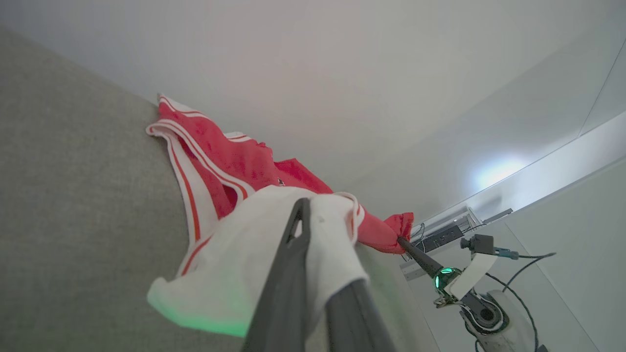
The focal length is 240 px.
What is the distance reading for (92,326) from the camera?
127 millimetres

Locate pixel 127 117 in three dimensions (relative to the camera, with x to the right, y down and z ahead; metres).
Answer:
(-0.179, -0.051, 0.235)

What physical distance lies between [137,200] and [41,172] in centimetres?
6.0

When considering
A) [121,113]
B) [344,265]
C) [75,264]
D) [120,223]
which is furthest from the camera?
[121,113]

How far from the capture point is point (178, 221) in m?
0.209

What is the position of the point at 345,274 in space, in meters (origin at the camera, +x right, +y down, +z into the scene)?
(0.010, 0.028, 0.065)

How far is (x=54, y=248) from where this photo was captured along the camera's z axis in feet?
0.443

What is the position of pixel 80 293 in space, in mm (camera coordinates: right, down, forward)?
(-129, 70, 132)

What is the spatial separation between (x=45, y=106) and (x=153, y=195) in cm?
10.5

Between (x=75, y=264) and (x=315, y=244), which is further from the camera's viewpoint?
(x=75, y=264)

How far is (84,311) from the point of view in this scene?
0.128 meters

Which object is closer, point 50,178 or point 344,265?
point 344,265

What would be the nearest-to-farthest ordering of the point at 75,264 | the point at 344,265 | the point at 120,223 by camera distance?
the point at 344,265, the point at 75,264, the point at 120,223

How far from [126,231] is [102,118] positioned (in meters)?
0.114

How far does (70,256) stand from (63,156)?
78mm

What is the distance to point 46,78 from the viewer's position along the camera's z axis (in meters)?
0.194

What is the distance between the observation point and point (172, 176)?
0.235 metres

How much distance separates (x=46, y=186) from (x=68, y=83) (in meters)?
0.112

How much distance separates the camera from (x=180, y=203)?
0.222 meters

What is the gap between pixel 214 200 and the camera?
250mm

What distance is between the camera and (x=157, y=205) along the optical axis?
0.203 metres

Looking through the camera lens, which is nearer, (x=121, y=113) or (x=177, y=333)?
(x=177, y=333)

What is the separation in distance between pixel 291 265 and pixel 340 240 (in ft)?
0.059
